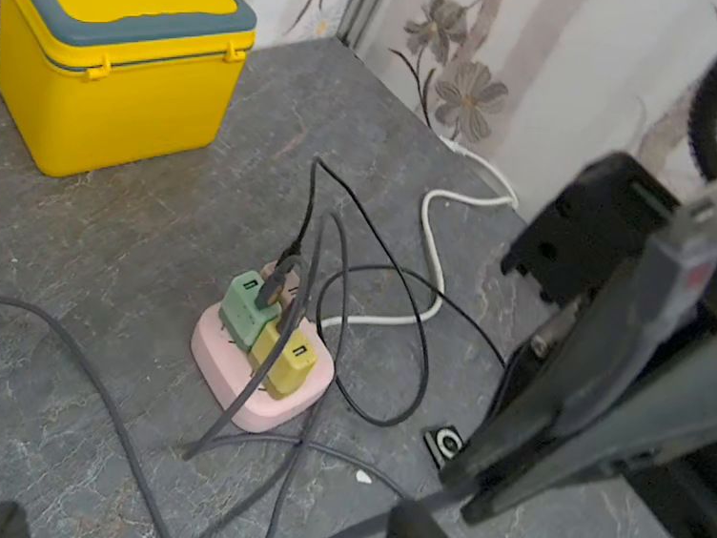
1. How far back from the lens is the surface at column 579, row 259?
The surface at column 579, row 259 sits about 238 millimetres away.
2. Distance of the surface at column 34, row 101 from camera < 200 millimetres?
no
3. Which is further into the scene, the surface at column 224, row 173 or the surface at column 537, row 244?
The surface at column 224, row 173 is the more distant one.
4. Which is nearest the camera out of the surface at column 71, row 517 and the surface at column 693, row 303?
The surface at column 693, row 303, it seems.
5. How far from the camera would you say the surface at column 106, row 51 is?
The depth is 478 millimetres.
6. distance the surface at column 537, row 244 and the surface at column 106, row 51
Looks like 381 millimetres.
